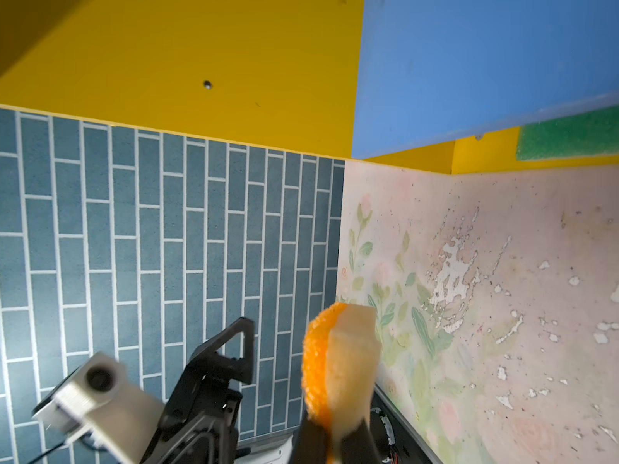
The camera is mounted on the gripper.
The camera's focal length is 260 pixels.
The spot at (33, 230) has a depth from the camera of 49.0 cm.
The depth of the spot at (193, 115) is 20.8 cm.
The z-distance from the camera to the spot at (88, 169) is 50.8 cm.
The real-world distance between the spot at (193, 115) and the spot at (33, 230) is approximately 48.5 cm.
